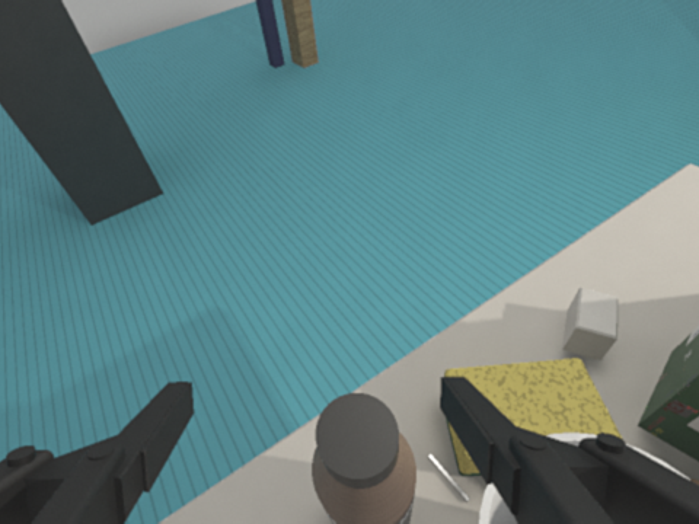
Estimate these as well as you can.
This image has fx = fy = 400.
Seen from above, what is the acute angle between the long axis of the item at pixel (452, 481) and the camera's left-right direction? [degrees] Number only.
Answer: 52
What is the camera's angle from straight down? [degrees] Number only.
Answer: 43
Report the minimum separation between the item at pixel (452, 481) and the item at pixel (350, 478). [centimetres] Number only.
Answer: 2.6
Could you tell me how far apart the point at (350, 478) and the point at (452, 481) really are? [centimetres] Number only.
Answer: 14.7
